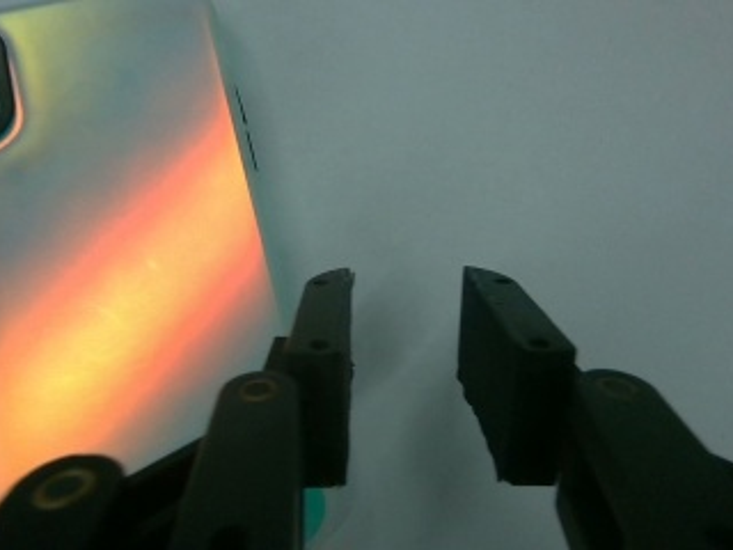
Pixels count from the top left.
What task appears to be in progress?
Possibly approaching a phone-like object to grasp it.

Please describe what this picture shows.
A black two-jawed gripper is held open over a plain grey surface, beside a shiny, phone-like object with an orange and yellow sheen and partly above a small teal item.

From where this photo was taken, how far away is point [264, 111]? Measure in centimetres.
13.2 cm.

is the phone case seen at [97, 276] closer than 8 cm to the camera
No.

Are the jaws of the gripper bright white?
No, the jaws of the gripper are black.

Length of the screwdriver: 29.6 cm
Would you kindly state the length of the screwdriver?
29.6 cm

